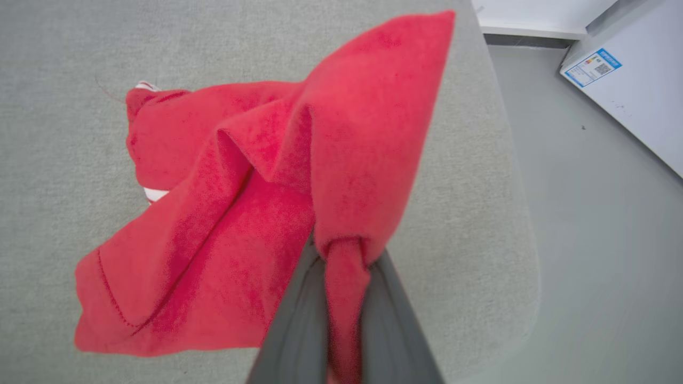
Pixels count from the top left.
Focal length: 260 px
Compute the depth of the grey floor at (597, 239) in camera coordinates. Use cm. 68.1 cm
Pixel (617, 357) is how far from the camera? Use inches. 23.4 in
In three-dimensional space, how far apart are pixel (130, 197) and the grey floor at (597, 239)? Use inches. 39.3 in
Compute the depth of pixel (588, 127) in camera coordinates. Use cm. 75.8 cm
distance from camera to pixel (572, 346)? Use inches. 23.2 in
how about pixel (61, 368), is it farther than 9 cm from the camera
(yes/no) yes
